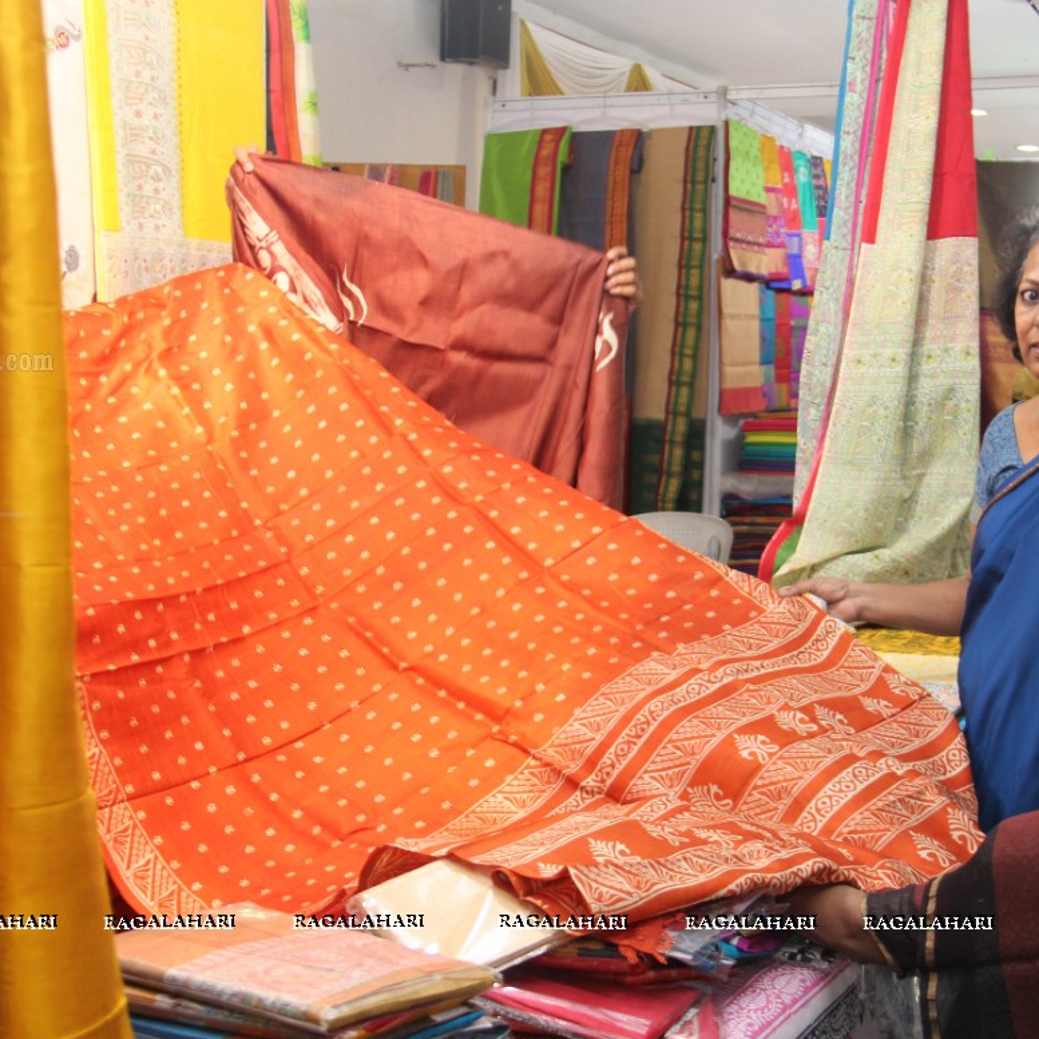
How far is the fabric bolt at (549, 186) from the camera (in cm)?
484.0
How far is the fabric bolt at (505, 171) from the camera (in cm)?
494.1
